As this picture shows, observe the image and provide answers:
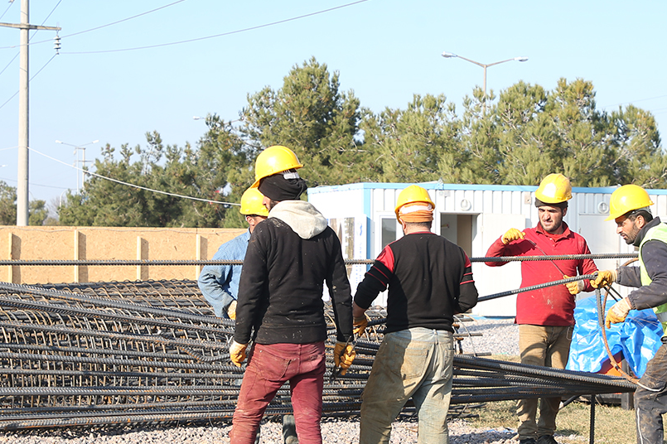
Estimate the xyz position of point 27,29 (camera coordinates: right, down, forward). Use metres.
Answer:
(-10.02, -6.31, 28.40)

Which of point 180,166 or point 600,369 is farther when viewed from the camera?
point 180,166

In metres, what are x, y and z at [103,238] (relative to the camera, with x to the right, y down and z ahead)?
(-6.21, 0.46, 23.31)

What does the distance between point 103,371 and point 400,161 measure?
28.2m

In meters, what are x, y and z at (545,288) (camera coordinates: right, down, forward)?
(1.43, 0.45, 5.88)

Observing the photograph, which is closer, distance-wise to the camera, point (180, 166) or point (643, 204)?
point (643, 204)

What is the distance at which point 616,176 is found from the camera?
34.6 meters

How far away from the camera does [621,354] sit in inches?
337

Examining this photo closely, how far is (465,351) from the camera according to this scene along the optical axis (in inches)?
515

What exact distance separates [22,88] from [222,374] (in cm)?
2442

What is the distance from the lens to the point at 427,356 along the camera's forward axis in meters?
4.79

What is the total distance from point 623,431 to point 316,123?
30.4 metres

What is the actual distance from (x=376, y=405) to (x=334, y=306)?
28.0 inches

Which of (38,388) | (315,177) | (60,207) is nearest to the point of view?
(38,388)

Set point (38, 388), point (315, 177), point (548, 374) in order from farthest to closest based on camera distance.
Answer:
1. point (315, 177)
2. point (548, 374)
3. point (38, 388)

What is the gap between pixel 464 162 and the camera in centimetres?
3244

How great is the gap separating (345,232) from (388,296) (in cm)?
1386

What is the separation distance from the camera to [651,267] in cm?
506

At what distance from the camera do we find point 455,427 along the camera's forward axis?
7958mm

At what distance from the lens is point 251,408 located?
14.4 feet

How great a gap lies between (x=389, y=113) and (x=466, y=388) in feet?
103

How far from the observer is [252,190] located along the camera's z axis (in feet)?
16.5

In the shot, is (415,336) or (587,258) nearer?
(415,336)
